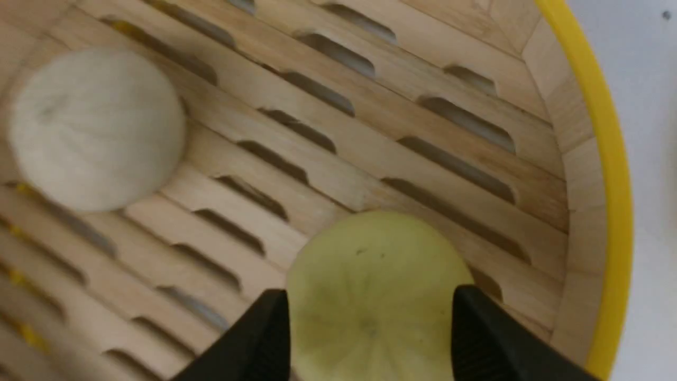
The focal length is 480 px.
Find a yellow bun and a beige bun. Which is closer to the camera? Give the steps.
Yellow bun: pixel (375, 274), depth ≈ 12.6 cm
Beige bun: pixel (95, 127), depth ≈ 14.9 cm
Comparison: 12.6 < 14.9
Answer: yellow bun
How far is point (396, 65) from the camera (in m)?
0.170
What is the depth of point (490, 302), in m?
0.104
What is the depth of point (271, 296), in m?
0.109
